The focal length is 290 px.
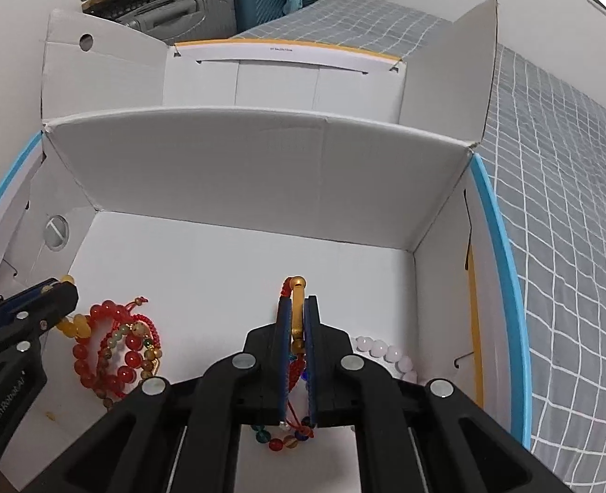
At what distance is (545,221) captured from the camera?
0.928ft

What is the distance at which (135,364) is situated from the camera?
0.572 feet

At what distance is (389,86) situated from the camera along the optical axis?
33.1 centimetres

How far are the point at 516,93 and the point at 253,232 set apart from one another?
0.782 metres

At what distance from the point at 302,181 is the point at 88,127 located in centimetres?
17.4

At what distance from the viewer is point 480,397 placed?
0.104 metres

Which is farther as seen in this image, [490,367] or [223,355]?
[223,355]

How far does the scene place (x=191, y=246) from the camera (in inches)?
9.41

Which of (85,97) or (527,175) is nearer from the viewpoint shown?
(85,97)

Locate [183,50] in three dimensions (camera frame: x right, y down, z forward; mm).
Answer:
(-176, -287, 322)

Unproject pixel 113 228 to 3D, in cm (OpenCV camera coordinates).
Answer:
(-19.2, -1.7, 24.4)

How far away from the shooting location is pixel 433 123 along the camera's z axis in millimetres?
218

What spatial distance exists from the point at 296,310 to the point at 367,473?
0.081m

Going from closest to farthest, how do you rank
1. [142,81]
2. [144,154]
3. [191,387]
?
[191,387]
[144,154]
[142,81]

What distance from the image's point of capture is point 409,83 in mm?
308

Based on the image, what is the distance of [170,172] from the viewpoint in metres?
0.199

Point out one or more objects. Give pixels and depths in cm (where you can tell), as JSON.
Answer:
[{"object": "gold bead", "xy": [296, 304]}, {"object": "grey checked cover", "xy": [573, 211]}, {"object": "box", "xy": [246, 164], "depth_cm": 18.5}, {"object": "yellow beads", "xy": [80, 327], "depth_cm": 13.8}]

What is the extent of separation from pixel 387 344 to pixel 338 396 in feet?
0.484
